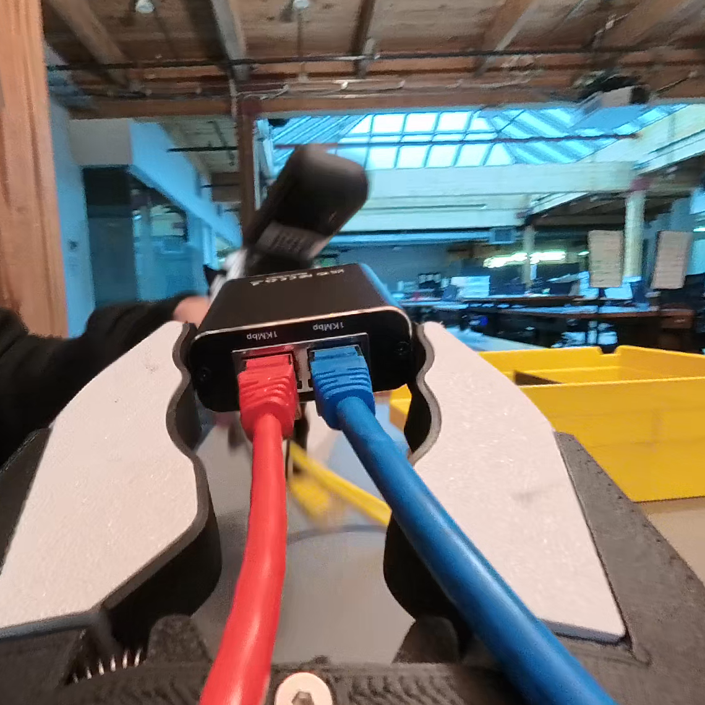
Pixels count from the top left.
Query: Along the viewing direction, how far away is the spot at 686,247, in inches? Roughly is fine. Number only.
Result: 119
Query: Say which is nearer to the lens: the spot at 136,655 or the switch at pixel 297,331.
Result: spot at 136,655
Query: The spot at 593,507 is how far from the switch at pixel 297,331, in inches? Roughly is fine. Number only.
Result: 3
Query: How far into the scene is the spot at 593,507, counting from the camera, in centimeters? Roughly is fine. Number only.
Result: 8
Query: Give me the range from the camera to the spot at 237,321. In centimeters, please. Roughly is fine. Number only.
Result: 12
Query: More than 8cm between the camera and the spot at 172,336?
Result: Yes
